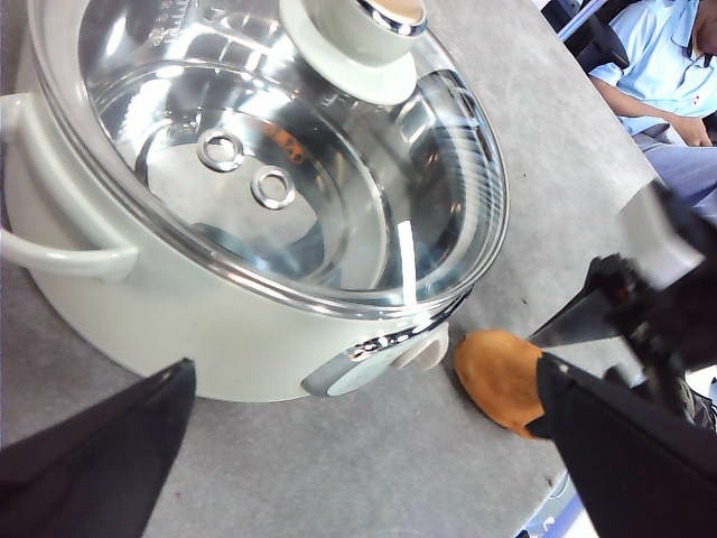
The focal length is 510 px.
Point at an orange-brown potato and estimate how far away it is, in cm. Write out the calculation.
Location: (497, 380)
Opposite edges: (498, 330), (498, 424)
Span in the image = 424 − 330 = 94 px
Physical span ≈ 7.0 cm
Depth = focal length × physical span / span in the image = 510 × 7.0 / 94 = 38.0 cm
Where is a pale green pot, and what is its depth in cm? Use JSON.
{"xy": [169, 325], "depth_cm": 20.9}
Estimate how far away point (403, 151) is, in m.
0.352
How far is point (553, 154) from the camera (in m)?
0.671
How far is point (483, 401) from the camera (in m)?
0.380
